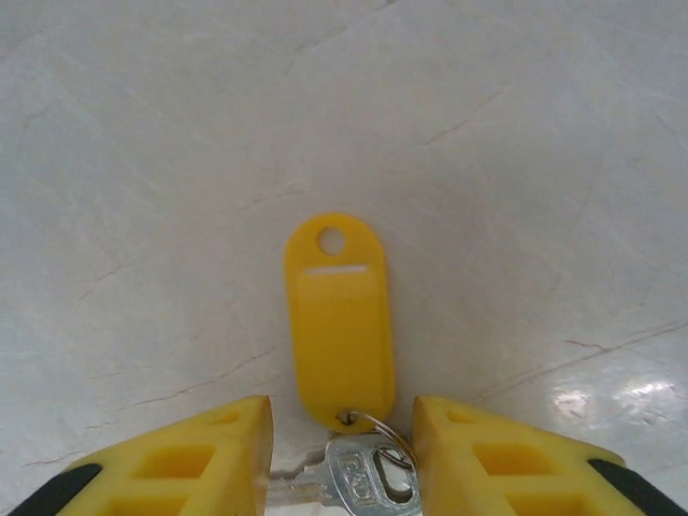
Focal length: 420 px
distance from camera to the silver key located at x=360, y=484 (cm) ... 9.5
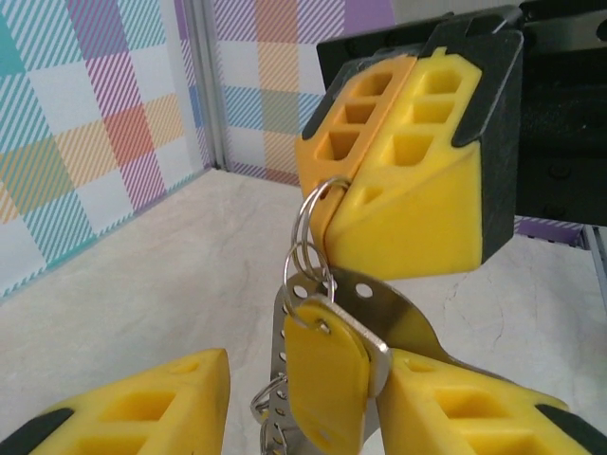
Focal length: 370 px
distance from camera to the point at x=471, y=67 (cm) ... 9.2
